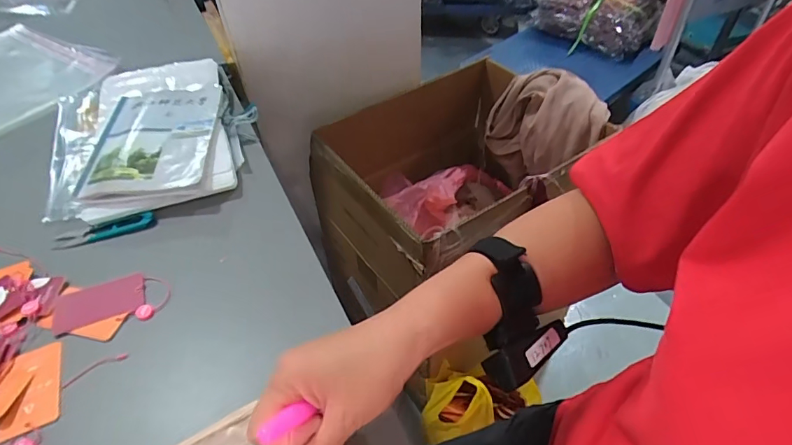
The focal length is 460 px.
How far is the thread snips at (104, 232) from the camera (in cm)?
51.6
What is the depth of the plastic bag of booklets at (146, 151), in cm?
61.7
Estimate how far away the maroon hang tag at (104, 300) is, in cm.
44.4
